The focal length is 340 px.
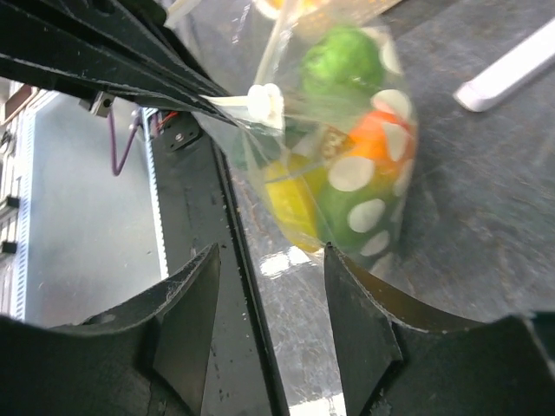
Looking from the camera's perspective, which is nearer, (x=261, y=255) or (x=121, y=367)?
(x=121, y=367)

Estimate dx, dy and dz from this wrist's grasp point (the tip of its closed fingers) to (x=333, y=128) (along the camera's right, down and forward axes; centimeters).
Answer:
(4.0, -7.4, 7.5)

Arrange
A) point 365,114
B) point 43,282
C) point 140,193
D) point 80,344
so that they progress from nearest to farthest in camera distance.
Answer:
point 80,344 < point 365,114 < point 140,193 < point 43,282

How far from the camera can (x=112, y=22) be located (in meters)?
0.15

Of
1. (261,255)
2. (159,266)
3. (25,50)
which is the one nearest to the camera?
(25,50)

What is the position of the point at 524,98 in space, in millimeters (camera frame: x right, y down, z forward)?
(248, -110, 334)

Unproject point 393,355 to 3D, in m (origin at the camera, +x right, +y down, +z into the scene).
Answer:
(0.022, 0.028, 0.064)

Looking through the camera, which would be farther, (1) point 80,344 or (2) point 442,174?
(2) point 442,174

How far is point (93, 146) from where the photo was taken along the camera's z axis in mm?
667

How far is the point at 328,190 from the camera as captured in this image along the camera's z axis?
0.23 metres

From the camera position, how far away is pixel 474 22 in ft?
1.24

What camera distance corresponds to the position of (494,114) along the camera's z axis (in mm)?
343

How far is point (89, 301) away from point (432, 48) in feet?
2.01

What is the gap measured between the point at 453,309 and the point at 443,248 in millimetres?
58

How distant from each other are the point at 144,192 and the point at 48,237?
0.26 m

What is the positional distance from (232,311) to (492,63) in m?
0.41

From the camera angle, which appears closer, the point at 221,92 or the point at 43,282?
the point at 221,92

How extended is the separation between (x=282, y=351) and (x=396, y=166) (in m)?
0.25

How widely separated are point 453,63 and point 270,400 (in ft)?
1.40

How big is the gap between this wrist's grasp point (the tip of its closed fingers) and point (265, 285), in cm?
27.2

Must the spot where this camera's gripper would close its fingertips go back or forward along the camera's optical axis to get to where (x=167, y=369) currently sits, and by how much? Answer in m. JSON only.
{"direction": "back", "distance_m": 0.073}

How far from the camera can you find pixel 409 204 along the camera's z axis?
0.36m

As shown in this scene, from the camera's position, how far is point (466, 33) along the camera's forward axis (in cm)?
37.9

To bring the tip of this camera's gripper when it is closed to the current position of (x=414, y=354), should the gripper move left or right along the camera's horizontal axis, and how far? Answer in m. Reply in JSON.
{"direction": "right", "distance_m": 0.024}

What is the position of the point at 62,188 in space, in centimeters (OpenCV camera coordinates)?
(-43.2, -4.1, 67.9)

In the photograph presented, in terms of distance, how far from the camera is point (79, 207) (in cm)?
63.3

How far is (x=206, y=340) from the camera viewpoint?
0.12 metres
